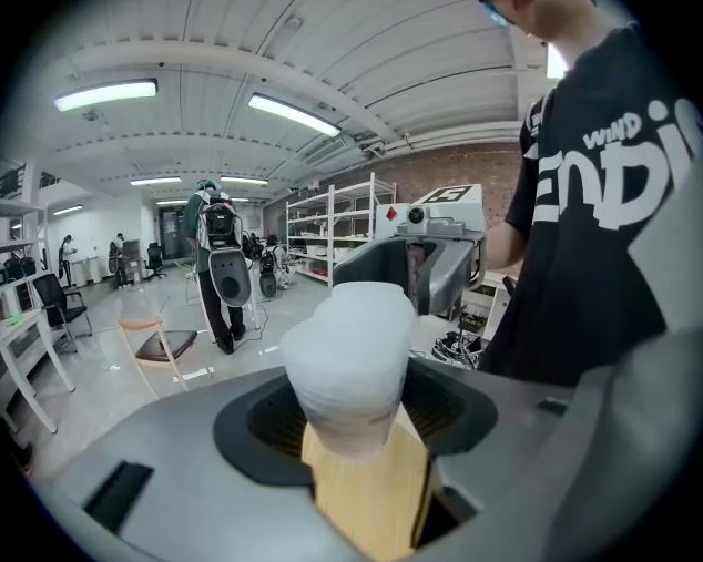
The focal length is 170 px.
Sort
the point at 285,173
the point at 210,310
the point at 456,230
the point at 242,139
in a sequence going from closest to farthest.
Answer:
the point at 456,230
the point at 210,310
the point at 242,139
the point at 285,173

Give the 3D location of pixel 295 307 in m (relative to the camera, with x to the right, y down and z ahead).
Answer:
(-0.858, 0.410, 2.485)

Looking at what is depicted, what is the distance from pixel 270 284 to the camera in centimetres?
277.6

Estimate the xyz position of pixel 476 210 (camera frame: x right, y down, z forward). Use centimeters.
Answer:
(12.2, -7.0, 13.4)

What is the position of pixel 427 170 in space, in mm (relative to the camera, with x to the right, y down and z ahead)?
(1194, -1752, 2217)

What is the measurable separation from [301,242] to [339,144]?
2732 mm

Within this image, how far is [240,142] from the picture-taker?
2233 millimetres

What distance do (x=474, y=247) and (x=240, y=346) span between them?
6.433 feet

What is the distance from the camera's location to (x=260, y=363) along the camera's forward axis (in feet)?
4.28

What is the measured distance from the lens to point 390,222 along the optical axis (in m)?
2.20

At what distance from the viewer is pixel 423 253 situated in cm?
17.1

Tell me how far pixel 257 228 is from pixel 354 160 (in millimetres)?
4408

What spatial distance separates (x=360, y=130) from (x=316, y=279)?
3.27m

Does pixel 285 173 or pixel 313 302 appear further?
pixel 285 173

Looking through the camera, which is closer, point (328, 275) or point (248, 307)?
point (248, 307)

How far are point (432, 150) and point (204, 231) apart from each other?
10.143 ft

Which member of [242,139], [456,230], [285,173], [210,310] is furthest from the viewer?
[285,173]

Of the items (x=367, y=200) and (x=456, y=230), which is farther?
(x=367, y=200)

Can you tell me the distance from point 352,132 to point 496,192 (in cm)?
247.9

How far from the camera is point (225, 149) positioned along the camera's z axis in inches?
91.30

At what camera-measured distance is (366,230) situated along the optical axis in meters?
3.24

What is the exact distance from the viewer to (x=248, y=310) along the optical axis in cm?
222.4

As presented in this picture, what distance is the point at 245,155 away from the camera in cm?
279.8
